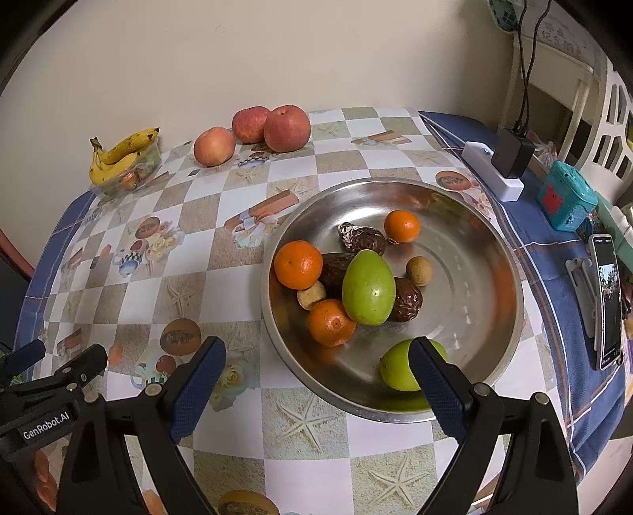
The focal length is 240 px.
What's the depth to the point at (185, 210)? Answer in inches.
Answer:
11.9in.
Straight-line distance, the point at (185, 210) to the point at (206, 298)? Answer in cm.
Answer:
15.5cm.
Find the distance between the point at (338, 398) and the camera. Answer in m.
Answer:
0.141m.
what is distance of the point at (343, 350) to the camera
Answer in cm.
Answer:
18.9cm.
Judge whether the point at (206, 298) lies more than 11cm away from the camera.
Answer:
Yes.
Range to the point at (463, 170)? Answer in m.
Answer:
0.276m.
